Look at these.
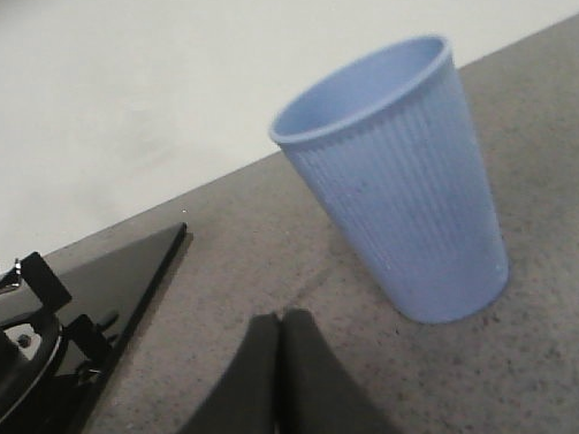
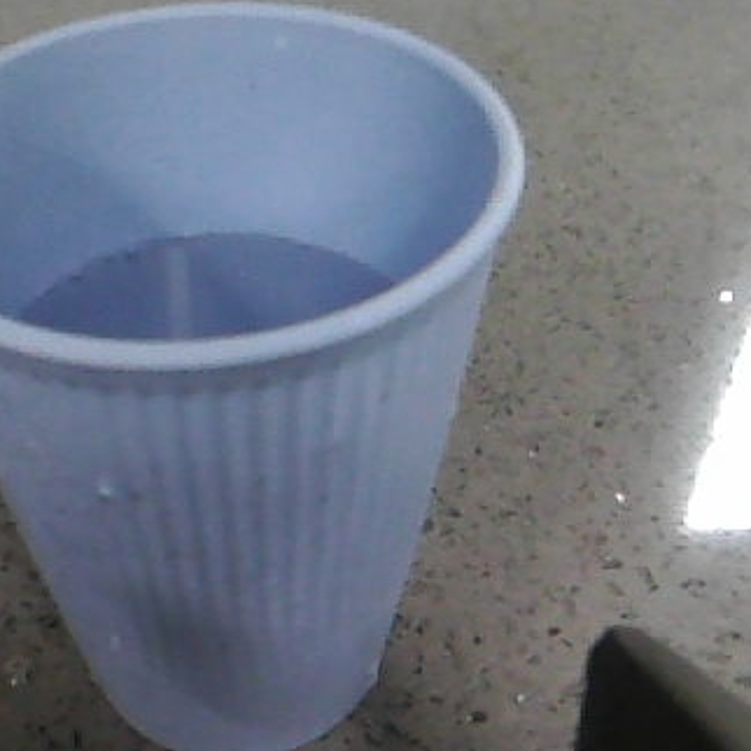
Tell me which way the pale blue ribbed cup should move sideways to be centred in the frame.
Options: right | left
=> right
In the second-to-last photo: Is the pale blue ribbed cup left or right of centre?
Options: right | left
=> right
